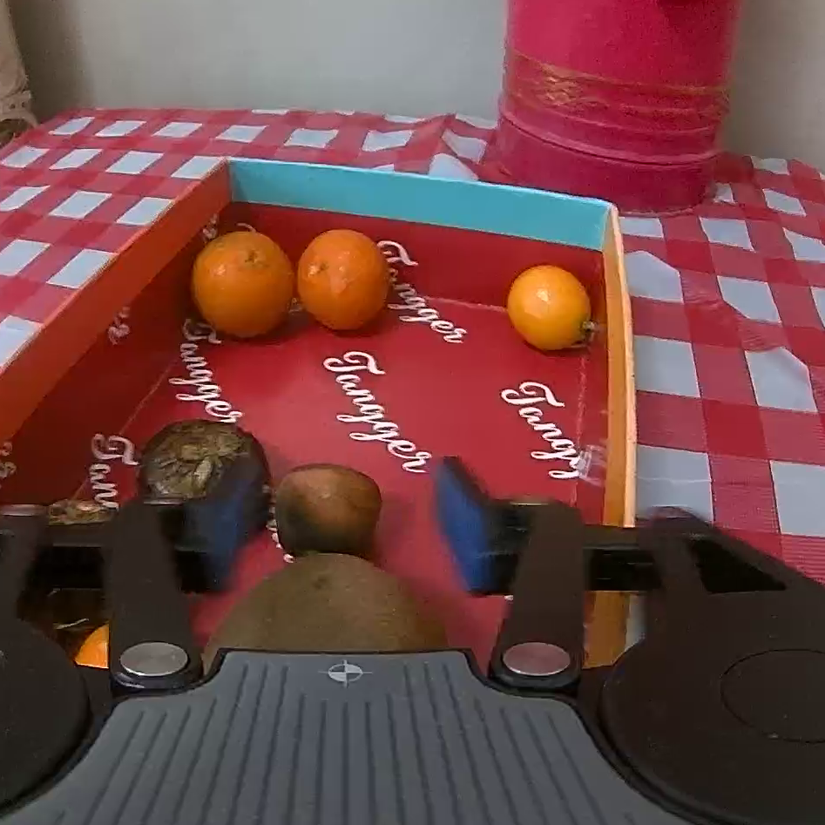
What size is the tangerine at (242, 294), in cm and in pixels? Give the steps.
True span ≈ 4.2 cm
Edge pixels: (242, 230), (242, 337)
Apparent span = 337 − 230 = 107 px
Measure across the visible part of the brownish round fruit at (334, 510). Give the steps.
True span ≈ 2.9 cm
Edge pixels: (274, 509), (380, 511)
Apparent span = √((380 − 274)² + (511 − 509)²) = 106 px
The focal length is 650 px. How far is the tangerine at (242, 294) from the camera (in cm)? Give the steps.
Depth = focal length × true span / apparent span = 650 × 4.2 / 107 = 25.5 cm
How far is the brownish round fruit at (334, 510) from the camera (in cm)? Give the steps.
Depth = focal length × true span / apparent span = 650 × 2.9 / 106 = 17.8 cm
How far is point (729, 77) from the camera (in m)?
0.31
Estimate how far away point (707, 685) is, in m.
0.05
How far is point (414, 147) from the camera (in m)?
0.41
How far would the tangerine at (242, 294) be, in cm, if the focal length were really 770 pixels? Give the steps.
Depth = focal length × true span / apparent span = 770 × 4.2 / 107 = 30.2 cm
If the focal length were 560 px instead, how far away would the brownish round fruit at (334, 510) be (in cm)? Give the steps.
Depth = focal length × true span / apparent span = 560 × 2.9 / 106 = 15.3 cm
